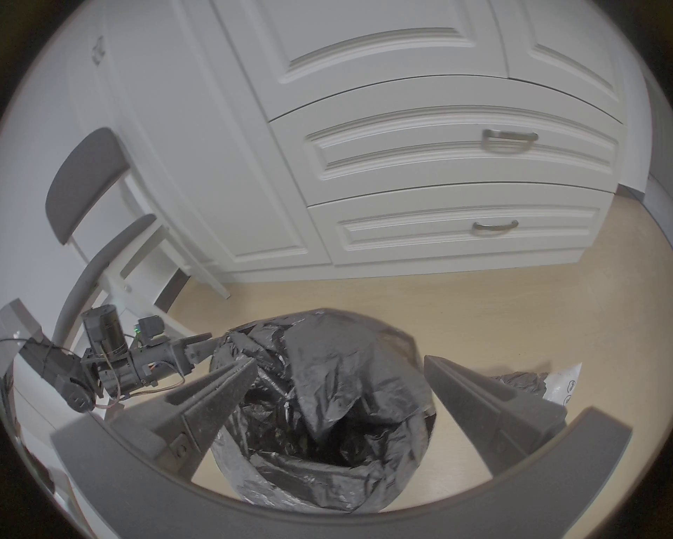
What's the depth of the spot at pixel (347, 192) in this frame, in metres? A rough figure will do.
0.34 m
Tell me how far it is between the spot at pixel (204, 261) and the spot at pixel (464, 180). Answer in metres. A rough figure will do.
0.87 m
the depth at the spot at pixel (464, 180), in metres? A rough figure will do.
0.27 m
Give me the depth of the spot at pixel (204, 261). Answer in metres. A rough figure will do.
0.64 m
